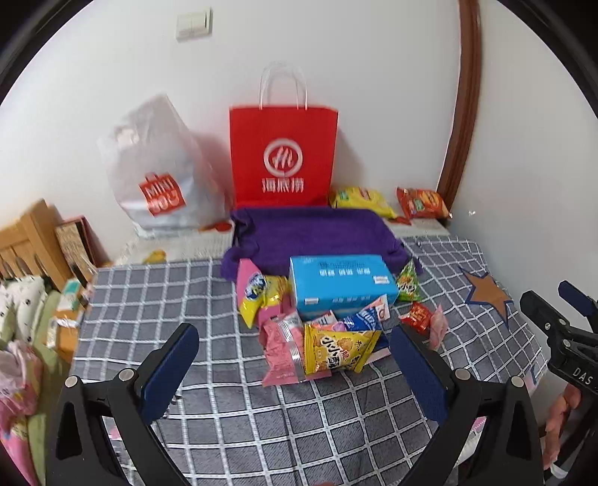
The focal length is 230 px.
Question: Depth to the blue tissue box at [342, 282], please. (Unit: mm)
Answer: 318

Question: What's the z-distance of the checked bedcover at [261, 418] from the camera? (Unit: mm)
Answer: 212

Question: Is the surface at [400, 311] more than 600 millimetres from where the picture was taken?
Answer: no

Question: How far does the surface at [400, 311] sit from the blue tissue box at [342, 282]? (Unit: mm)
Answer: 126

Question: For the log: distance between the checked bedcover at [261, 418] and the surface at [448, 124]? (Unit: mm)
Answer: 889

